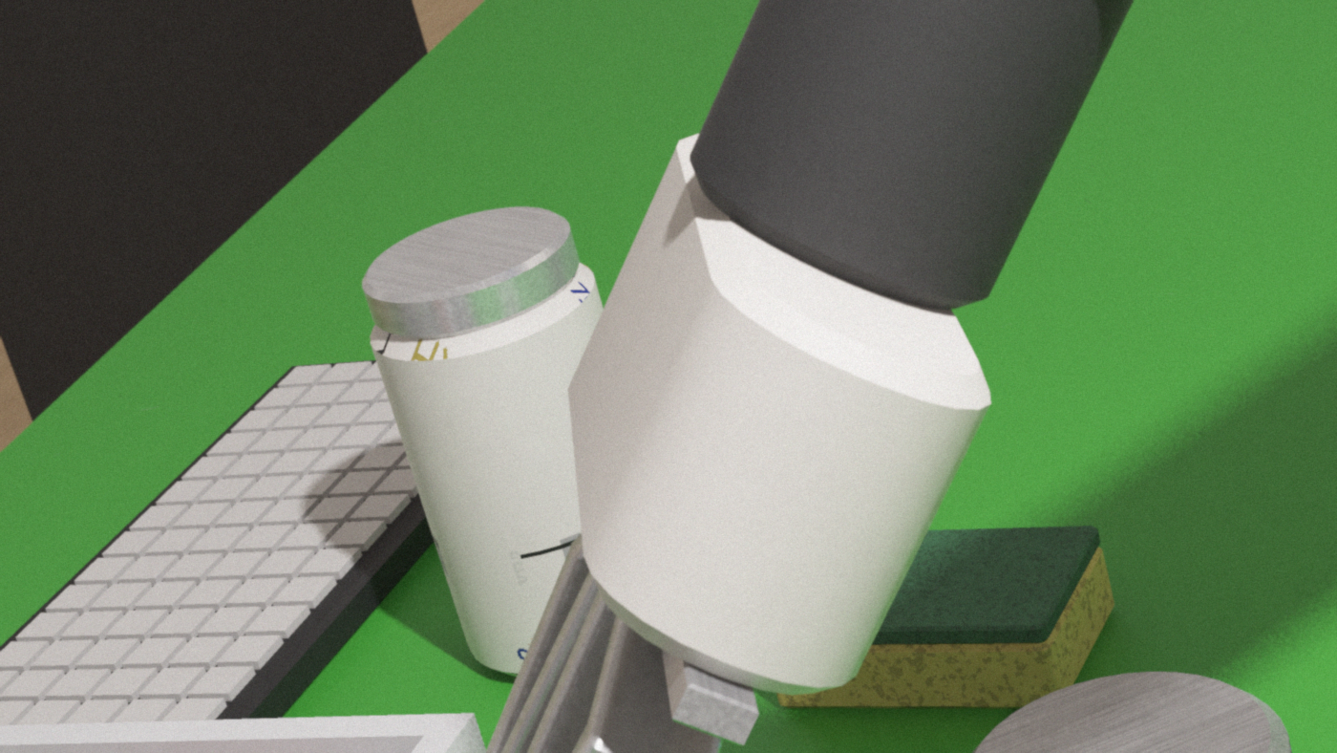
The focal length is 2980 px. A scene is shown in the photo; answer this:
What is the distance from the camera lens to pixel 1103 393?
3.359ft

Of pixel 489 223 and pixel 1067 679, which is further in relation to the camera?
pixel 489 223

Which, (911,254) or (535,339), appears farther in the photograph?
(535,339)

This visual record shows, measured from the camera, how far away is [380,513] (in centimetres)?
104.4

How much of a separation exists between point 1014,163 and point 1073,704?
1.241 feet

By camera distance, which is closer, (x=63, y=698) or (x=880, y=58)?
(x=880, y=58)

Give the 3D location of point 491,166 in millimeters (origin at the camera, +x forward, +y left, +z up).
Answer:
(1418, 84, 100)

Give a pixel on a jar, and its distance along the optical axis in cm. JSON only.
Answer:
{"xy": [489, 405], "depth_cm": 89.3}

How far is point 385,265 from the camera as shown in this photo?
91.6 centimetres

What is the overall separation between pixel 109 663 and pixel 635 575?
0.616m

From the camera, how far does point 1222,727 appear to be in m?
0.750

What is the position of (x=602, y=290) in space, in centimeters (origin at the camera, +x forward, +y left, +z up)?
(123.3, 2.7, 3.5)

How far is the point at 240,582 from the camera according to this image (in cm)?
102.4

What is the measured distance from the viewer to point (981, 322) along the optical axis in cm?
110.5

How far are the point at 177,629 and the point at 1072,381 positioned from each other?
0.320 metres

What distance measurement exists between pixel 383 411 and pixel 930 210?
0.726 m

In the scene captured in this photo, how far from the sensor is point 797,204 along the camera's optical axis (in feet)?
1.377

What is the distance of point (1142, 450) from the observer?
0.977 metres
